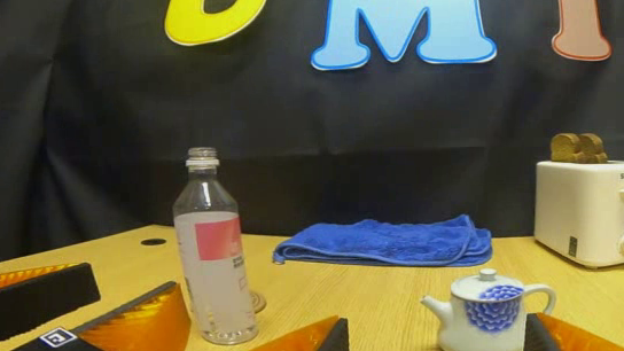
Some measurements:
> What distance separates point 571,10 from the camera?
0.545 metres
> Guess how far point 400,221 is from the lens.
0.690 metres
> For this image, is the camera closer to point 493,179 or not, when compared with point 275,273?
no
